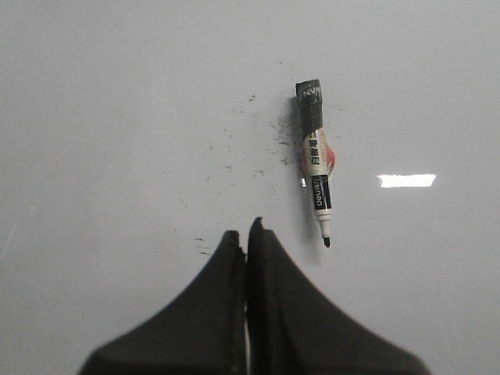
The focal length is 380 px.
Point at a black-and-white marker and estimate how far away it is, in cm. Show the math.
Pixel: (316, 169)
Edge pixels: (312, 80), (323, 240)
Apparent size = √((323 - 312)² + (240 - 80)²) = 160 px
True size ≈ 13.2 cm
Depth = focal length · true size / apparent size = 380 · 13.2 / 160 = 31.4 cm
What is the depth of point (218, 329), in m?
0.067
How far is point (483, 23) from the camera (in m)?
0.342
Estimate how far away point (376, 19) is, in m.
0.349
